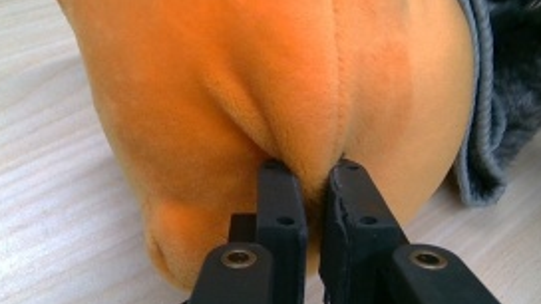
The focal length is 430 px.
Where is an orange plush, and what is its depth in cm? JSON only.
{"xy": [265, 60], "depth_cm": 8.7}
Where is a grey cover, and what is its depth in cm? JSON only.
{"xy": [486, 120], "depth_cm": 17.4}
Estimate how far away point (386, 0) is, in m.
0.105
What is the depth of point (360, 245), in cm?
7.6
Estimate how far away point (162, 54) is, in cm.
9.3
